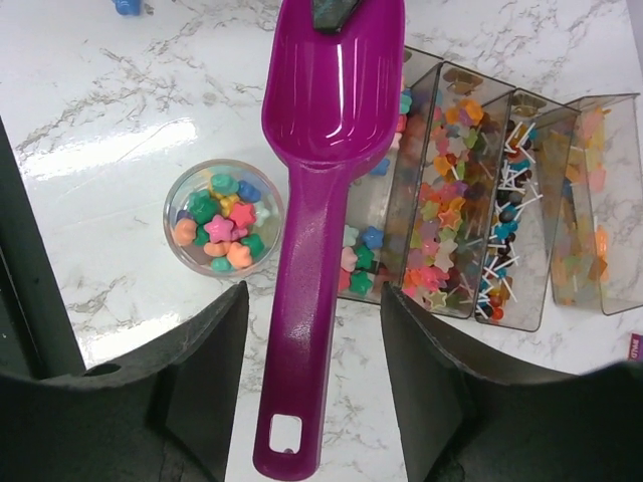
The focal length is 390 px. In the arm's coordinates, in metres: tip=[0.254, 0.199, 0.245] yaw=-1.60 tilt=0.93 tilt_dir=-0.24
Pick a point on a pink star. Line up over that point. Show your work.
Pink star: at (219, 228)
Where the gripper would land: (314, 296)
Error right in the image ≈ -0.030 m
Error up in the image ≈ 0.040 m
Image right, in the arm's axes = (cos(yaw), sin(yaw)) = (cos(-1.60), sin(-1.60)) = (-0.029, -1.000)
Image up, in the arm's axes = (-sin(yaw), cos(yaw)) = (1.000, -0.029)
Move = error right * image right + error up * image up = -0.030 * (-0.029, -1.000) + 0.040 * (1.000, -0.029) = (0.041, 0.029) m
Target = tip + move = (0.254, 0.199) + (0.041, 0.029) = (0.295, 0.228) m
Length of the move = sqrt(0.041^2 + 0.029^2) = 0.050 m
Lined up before moving (within 0.02 m)? 0.050 >= 0.02, so no
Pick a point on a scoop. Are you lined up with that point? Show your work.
Scoop: at (332, 102)
Where the gripper would land: (314, 296)
Error right in the image ≈ 0.016 m
Error up in the image ≈ 0.088 m
Image right, in the arm's axes = (cos(yaw), sin(yaw)) = (cos(-1.60), sin(-1.60)) = (-0.029, -1.000)
Image up, in the arm's axes = (-sin(yaw), cos(yaw)) = (1.000, -0.029)
Move = error right * image right + error up * image up = 0.016 * (-0.029, -1.000) + 0.088 * (1.000, -0.029) = (0.088, -0.019) m
Target = tip + move = (0.254, 0.199) + (0.088, -0.019) = (0.342, 0.180) m
Length of the move = sqrt(0.088^2 + (-0.019)^2) = 0.090 m
Lined up (within 0.02 m)? 0.090 >= 0.02, so no
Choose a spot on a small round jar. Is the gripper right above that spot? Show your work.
Small round jar: at (193, 186)
Where the gripper would land: (314, 296)
Error right in the image ≈ -0.052 m
Error up in the image ≈ 0.078 m
Image right, in the arm's axes = (cos(yaw), sin(yaw)) = (cos(-1.60), sin(-1.60)) = (-0.029, -1.000)
Image up, in the arm's axes = (-sin(yaw), cos(yaw)) = (1.000, -0.029)
Move = error right * image right + error up * image up = -0.052 * (-0.029, -1.000) + 0.078 * (1.000, -0.029) = (0.080, 0.050) m
Target = tip + move = (0.254, 0.199) + (0.080, 0.050) = (0.334, 0.249) m
Length of the move = sqrt(0.080^2 + 0.050^2) = 0.094 m
Lined up (within 0.02 m)? 0.094 >= 0.02, so no
